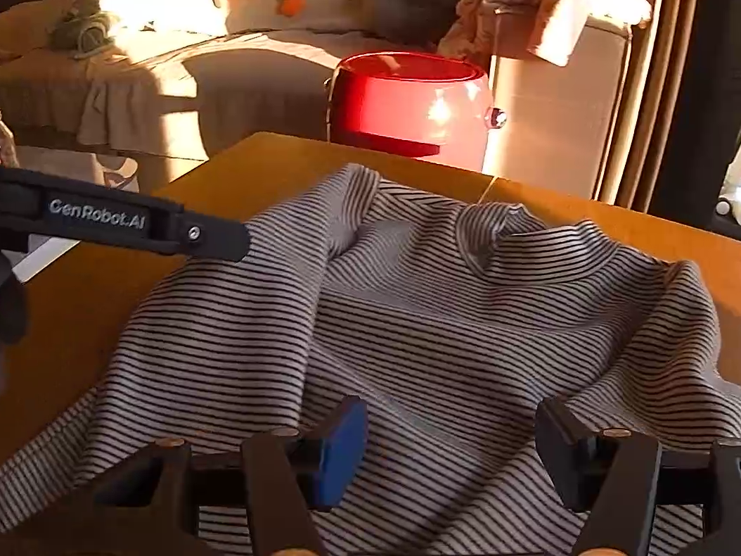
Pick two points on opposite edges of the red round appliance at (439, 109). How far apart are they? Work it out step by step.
True span ≈ 25.8 cm
Edge pixels: (330, 87), (500, 122)
Span in pixels = √((500 - 330)² + (122 - 87)²) = 174 px
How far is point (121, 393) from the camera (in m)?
0.210
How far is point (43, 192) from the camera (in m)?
0.127
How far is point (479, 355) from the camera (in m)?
0.254
